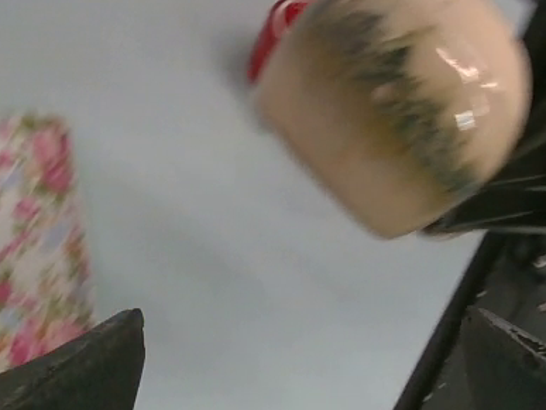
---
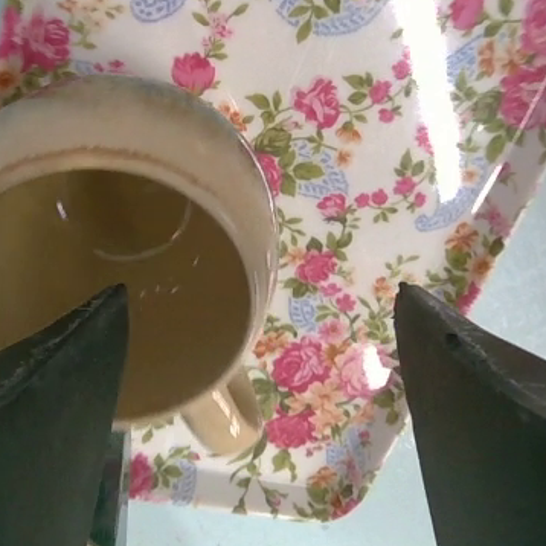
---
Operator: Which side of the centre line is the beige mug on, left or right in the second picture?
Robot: left
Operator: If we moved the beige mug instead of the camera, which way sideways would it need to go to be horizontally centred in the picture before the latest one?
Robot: left
